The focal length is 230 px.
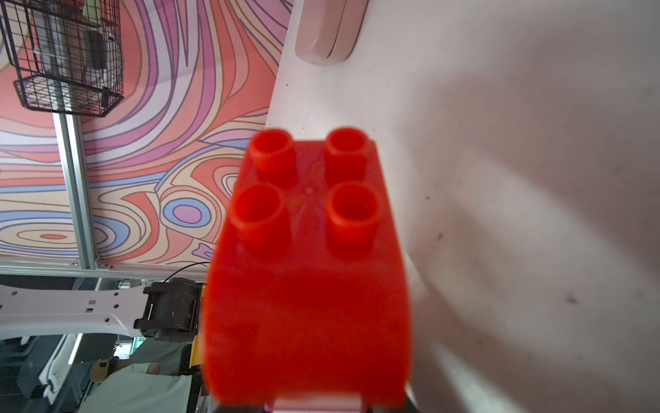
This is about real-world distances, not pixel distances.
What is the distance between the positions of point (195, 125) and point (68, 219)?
1.305 ft

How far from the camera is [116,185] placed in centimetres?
56.3

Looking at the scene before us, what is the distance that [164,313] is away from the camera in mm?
369

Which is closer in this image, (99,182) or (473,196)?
(473,196)

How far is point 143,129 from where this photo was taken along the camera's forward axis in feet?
1.696

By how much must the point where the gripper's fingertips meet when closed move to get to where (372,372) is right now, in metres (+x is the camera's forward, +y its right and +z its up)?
(-0.050, 0.010, 0.020)

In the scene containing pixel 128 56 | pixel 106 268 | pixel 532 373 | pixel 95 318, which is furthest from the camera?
pixel 106 268

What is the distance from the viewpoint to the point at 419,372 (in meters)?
0.087

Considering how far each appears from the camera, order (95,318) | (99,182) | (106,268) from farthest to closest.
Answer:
(106,268), (99,182), (95,318)

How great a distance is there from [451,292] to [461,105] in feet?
0.208

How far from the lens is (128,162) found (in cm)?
54.4

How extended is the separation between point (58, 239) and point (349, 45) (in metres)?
0.837

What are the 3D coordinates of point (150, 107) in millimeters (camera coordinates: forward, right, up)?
(500, -367, 199)

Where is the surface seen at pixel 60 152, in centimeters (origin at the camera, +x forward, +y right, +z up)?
(48.3, -54.2, 10.4)

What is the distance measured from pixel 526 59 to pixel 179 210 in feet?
2.382

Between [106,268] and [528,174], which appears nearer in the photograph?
[528,174]

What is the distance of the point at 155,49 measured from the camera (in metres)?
0.454

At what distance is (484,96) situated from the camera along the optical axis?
0.254 ft

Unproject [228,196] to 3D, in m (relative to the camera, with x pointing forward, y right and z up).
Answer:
(0.655, -0.257, 0.027)

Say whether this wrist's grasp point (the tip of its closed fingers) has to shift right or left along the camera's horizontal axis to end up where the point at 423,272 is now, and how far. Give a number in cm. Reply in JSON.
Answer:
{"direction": "right", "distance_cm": 4.1}

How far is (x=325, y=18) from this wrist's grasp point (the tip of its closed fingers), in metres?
0.188

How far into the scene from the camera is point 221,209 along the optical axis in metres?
0.670

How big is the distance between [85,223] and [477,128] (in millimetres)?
803

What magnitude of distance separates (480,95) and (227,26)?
0.545 metres

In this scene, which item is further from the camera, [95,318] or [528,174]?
[95,318]

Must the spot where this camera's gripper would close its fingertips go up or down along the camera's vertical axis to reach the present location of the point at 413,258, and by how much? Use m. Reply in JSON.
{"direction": "up", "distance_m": 0.030}

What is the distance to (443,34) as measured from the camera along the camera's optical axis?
97 millimetres
